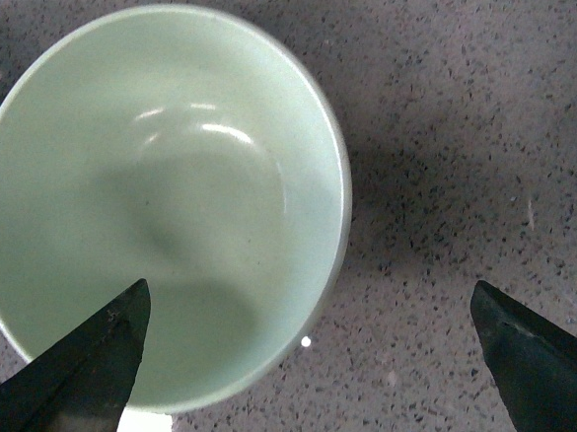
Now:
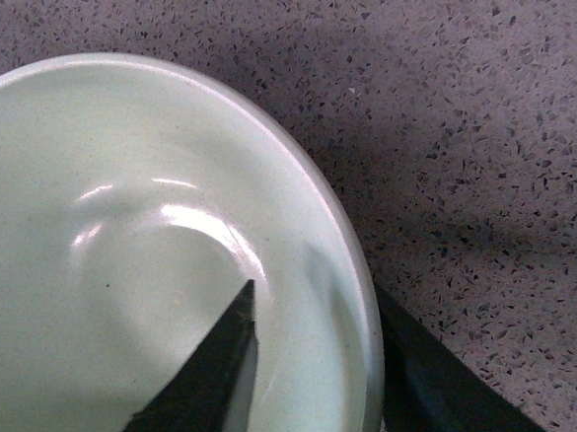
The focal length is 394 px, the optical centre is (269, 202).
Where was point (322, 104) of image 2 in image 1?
[304, 53]
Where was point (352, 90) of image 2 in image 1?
[326, 41]
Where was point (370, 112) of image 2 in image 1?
[341, 56]
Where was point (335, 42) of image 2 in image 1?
[312, 8]
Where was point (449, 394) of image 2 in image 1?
on the gripper
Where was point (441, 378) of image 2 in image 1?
on the gripper
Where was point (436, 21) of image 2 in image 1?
out of view
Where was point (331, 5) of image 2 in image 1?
out of view
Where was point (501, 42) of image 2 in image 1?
out of view
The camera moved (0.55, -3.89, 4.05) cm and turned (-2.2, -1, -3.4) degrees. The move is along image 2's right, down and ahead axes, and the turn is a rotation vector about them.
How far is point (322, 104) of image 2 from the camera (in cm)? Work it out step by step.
Same point in image 1: (304, 53)
Lens distortion: small
Without the rotation = (304, 53) rotated by (2.2, 1, 3.4) degrees = (321, 38)
Shift in y = 38 − 104 = -66 px
Pixels from centre = 38 − 202 = -164 px
Depth = (focal length × move down − pixels from centre × move ahead) / shift = (394 × (-3.89) − (-164) × 4.05) / (-66) = (-1532.66 − (-664.2)) / (-66) = -868.46 / (-66) = 13.2 cm
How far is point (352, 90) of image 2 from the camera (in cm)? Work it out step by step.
Same point in image 1: (326, 41)
Lens distortion: small
Without the rotation = (326, 41) rotated by (2.2, 1, 3.4) degrees = (344, 27)
Shift in y = 27 − 90 = -63 px
Pixels from centre = 27 − 202 = -175 px
Depth = (focal length × move down − pixels from centre × move ahead) / shift = (394 × (-3.89) − (-175) × 4.05) / (-63) = (-1532.66 − (-708.75)) / (-63) = -823.91 / (-63) = 13.1 cm
